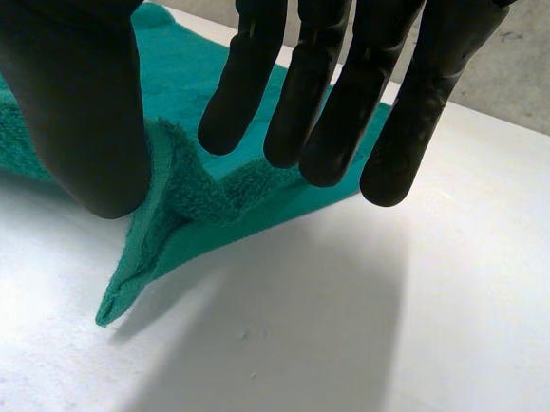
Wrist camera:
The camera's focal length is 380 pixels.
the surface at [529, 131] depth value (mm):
523
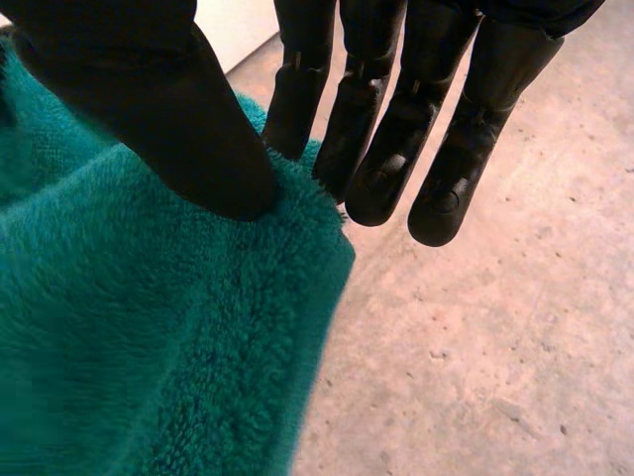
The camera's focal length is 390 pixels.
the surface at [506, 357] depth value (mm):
594
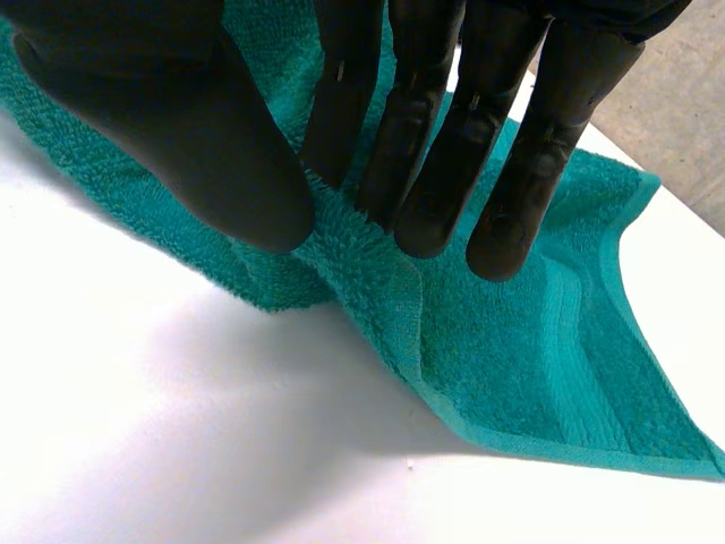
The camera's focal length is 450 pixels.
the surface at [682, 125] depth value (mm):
599
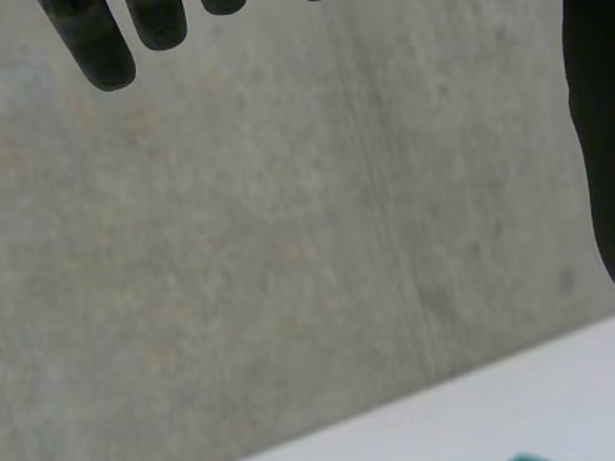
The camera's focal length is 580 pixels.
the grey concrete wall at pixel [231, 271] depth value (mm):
676
